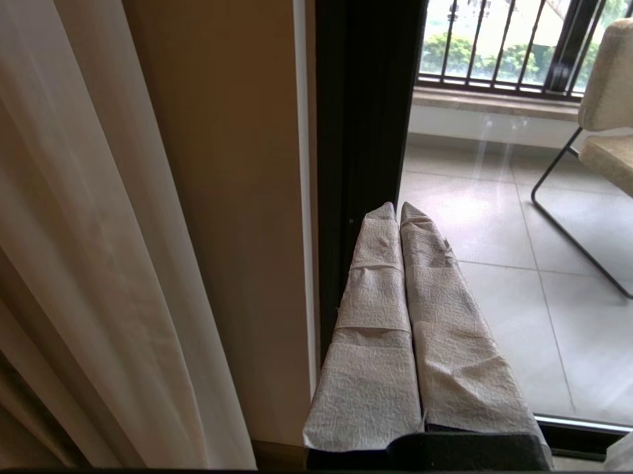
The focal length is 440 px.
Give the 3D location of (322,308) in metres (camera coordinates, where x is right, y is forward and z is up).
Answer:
(0.015, 0.824, -0.139)

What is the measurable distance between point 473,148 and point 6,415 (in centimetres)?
199.7

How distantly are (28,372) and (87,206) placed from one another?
0.314 meters

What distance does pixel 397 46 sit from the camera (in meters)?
0.545

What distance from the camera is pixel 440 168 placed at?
1.993m

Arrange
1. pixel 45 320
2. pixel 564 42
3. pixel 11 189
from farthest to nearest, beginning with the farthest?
pixel 564 42
pixel 45 320
pixel 11 189

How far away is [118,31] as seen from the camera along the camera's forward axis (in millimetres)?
393

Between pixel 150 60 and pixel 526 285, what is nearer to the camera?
pixel 150 60

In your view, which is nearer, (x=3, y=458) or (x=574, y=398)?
(x=3, y=458)

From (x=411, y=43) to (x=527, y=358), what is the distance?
113.8 centimetres

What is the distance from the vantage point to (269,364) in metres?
0.818

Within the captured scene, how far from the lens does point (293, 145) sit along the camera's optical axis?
0.506 m

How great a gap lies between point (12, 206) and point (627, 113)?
189.8cm

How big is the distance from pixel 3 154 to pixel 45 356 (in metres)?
0.346

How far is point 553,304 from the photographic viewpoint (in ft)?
4.770

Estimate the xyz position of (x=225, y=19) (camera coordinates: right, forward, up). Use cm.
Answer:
(-8.5, 42.7, 20.6)

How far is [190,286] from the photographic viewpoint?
57.7cm

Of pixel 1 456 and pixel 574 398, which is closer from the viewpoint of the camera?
pixel 1 456

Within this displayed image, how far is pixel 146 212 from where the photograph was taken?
487mm

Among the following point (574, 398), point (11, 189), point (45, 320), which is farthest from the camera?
point (574, 398)

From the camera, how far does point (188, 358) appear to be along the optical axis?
0.652 m

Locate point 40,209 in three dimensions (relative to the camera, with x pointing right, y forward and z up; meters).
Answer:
(-0.258, 0.437, 0.025)

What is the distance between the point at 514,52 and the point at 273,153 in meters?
1.820
